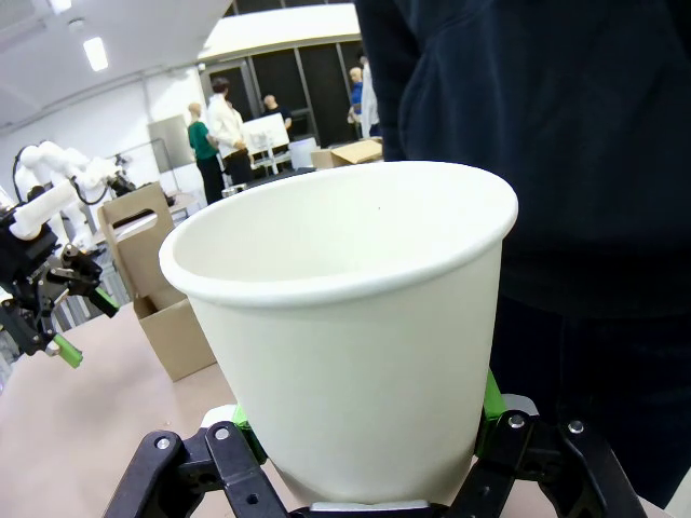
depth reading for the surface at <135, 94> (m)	4.99
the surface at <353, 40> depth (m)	6.19
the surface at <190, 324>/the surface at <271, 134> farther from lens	surface at <271, 134>
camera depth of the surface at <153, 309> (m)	0.53
